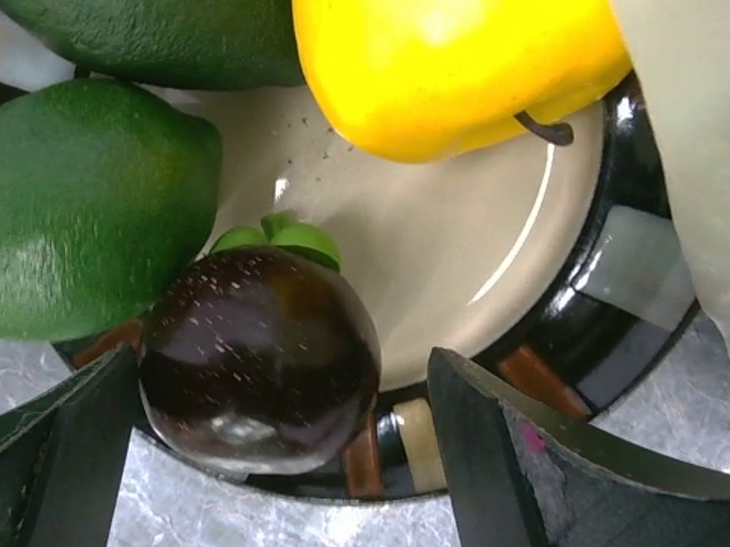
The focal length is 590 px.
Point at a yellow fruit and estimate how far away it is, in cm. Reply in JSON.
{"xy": [450, 23], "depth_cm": 10.8}
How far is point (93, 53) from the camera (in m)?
0.146
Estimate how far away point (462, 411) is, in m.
0.120
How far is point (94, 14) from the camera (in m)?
0.139
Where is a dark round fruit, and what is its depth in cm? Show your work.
Pixel: (259, 358)
Opposite edges: (140, 359), (377, 359)
Span in the image = 377 - 140 = 237 px
Physical span ≈ 6.1 cm
Distance = focal length * physical span / span in the image = 590 * 6.1 / 237 = 15.2 cm
